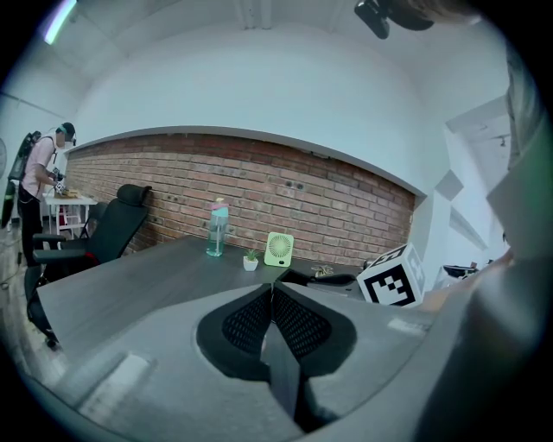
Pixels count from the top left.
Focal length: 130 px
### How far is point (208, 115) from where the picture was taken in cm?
61.5 centimeters.

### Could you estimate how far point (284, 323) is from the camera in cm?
8.6 centimeters.

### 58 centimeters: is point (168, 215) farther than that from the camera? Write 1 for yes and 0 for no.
1

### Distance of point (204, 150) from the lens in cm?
76.4 centimeters.

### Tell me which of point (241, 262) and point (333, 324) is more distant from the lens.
Point (241, 262).

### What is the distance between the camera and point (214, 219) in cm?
57.0 centimeters.

